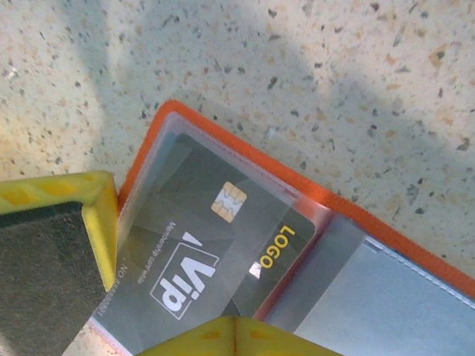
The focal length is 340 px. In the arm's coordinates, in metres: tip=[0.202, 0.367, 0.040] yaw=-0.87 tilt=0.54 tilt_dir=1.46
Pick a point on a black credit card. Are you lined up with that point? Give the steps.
Black credit card: pixel (205, 233)
Spot straight below the gripper: (260, 308)
Offset right in the picture ≈ -0.019 m
Offset up in the picture ≈ 0.024 m
Picture right, in the arm's axes = (cos(yaw), sin(yaw)) = (cos(-0.87), sin(-0.87)) = (0.645, -0.764)
Picture up, in the arm's axes = (-sin(yaw), cos(yaw)) = (0.764, 0.645)
Move = offset right × picture right + offset up × picture up = -0.019 × (0.645, -0.764) + 0.024 × (0.764, 0.645) = (0.006, 0.030) m
New position = tip + move = (0.202, 0.367) + (0.006, 0.030) = (0.208, 0.397) m
Length of the move = √(0.006² + 0.030²) = 0.031 m
Lined up (within 0.02 m)? 0.031 ≥ 0.02, so no
